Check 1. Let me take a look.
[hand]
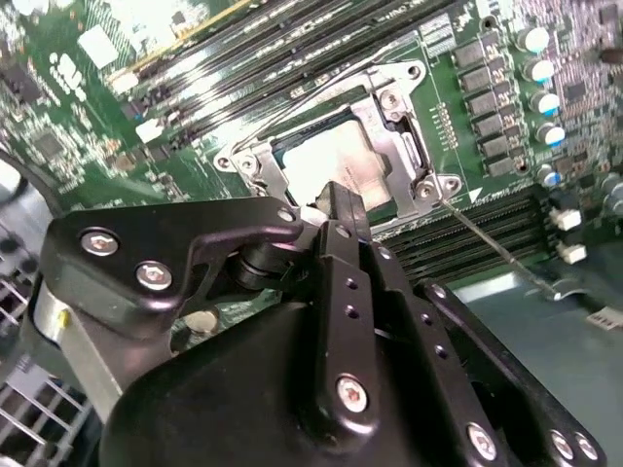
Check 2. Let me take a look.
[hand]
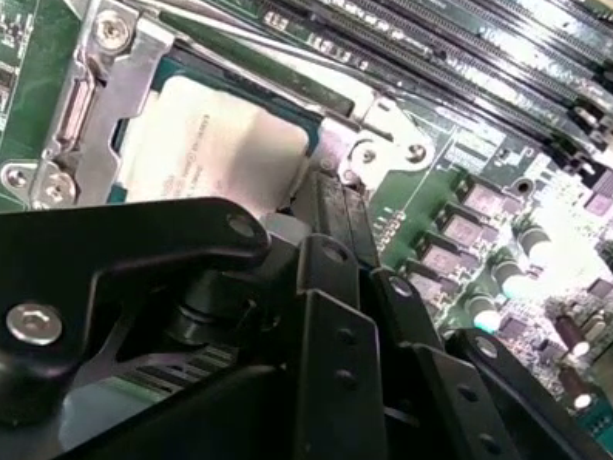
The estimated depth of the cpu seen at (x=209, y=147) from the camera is 6.1 inches.
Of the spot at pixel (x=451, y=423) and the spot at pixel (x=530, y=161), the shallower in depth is the spot at pixel (x=451, y=423).
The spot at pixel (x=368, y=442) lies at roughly 3.0 inches from the camera.
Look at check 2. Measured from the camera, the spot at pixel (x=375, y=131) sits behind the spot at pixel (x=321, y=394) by 3.2 inches.
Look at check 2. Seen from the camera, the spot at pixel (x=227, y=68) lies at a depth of 5.9 inches.
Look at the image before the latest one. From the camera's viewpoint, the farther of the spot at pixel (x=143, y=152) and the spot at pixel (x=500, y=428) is the spot at pixel (x=143, y=152).
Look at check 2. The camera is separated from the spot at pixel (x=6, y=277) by 3.0 inches.
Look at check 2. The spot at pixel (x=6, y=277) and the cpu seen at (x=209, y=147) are 3.4 inches apart.
